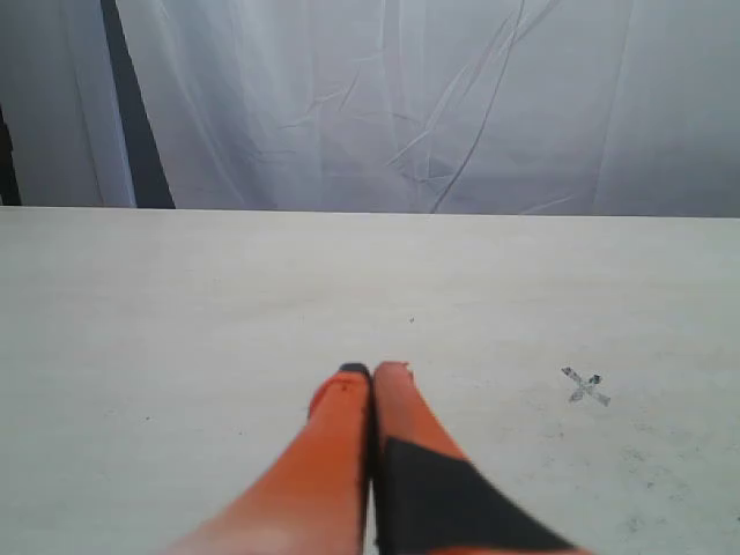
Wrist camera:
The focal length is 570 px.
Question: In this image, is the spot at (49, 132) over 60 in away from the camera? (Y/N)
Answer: N

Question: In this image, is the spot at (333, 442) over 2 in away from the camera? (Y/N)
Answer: Y

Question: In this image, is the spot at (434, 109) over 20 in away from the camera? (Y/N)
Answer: Y

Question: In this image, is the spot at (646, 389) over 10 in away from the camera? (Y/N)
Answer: Y

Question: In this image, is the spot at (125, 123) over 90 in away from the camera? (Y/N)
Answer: N

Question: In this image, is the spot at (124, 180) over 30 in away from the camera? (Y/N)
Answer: Y

